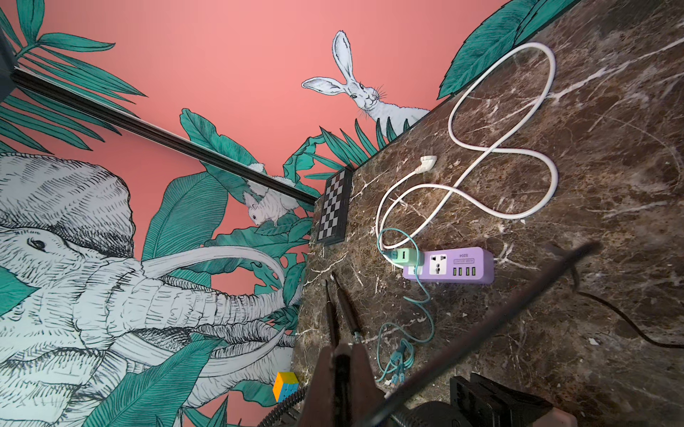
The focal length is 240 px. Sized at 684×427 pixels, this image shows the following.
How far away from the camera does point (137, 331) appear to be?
0.664 metres

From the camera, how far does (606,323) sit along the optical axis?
0.874 ft

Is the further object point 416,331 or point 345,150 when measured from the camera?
point 345,150

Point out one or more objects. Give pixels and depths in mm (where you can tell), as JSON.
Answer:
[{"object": "teal cable", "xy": [403, 355]}, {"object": "purple power strip", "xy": [450, 266], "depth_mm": 408}]

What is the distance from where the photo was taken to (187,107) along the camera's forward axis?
2.391 ft

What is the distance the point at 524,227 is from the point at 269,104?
2.173 ft

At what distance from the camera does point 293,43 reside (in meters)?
0.538

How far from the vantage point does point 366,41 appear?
20.41 inches

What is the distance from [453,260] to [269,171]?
776 millimetres

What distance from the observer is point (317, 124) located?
735mm

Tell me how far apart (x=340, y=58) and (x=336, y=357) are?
61.6 cm

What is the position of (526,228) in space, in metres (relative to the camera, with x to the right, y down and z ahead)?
(0.281, 0.013, 0.358)

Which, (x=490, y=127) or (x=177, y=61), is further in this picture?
(x=177, y=61)

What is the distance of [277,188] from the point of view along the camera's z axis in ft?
3.334

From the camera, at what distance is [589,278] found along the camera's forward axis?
0.944 feet

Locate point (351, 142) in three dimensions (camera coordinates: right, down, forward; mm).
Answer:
(41, -235, 781)

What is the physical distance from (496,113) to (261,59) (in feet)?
1.740

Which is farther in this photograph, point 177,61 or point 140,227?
point 140,227
